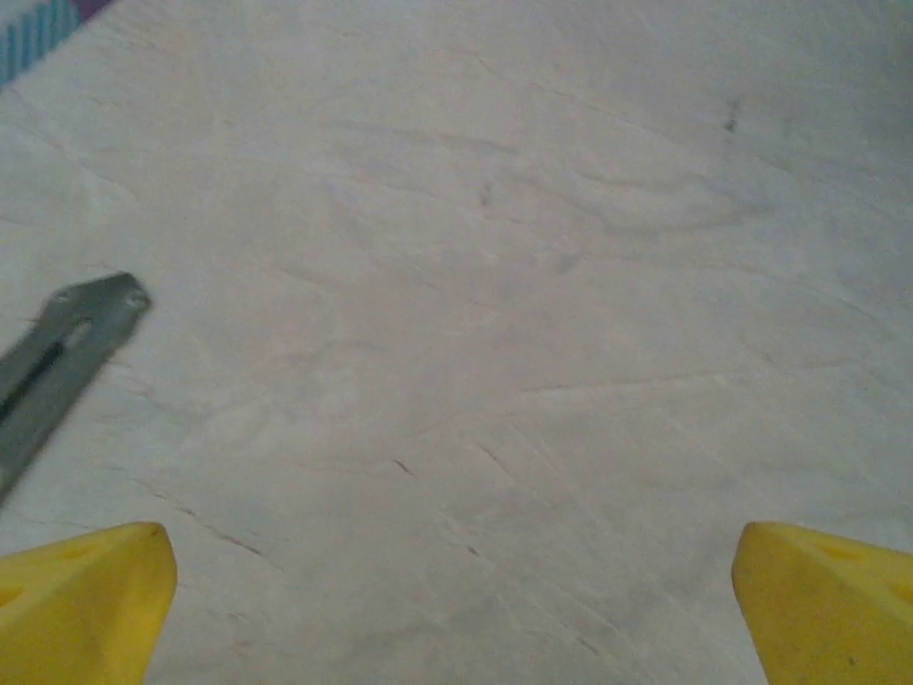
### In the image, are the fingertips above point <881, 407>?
No.

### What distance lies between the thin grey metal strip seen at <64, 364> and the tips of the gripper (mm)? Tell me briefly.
That's about 134 millimetres.

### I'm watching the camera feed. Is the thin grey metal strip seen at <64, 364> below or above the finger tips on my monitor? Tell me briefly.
The thin grey metal strip seen at <64, 364> appears above the finger tips in the shot.

